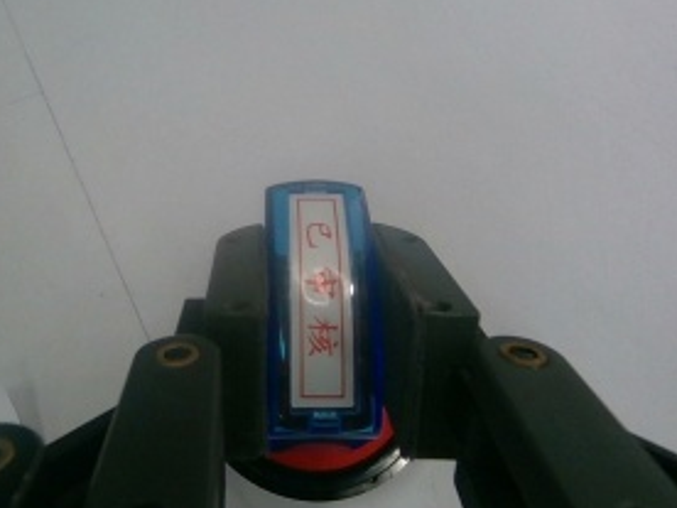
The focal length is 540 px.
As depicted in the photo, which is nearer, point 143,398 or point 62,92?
point 143,398

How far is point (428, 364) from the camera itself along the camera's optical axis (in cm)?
7.8

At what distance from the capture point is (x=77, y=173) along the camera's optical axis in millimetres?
184

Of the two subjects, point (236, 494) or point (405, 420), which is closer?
point (405, 420)

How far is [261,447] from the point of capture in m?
0.080

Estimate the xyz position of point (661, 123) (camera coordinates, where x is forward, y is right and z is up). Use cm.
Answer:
(22.0, 12.3, 5.0)

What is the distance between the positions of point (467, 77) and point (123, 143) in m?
0.138

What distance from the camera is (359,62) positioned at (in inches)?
8.61

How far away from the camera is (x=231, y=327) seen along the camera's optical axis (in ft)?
0.246

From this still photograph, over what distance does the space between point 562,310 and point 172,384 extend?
0.149 metres

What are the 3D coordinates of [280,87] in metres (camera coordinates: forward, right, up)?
(0.209, -0.023, 0.066)

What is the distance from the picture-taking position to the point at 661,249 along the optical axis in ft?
0.640

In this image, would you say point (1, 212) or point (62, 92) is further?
point (62, 92)

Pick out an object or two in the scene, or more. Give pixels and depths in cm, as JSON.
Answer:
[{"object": "stamp", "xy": [322, 315], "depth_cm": 9.2}]

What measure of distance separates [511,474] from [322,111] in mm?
165

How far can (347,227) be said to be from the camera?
99 millimetres

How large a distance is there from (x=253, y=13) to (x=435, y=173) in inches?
4.19

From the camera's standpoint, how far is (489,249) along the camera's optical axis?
18.8cm
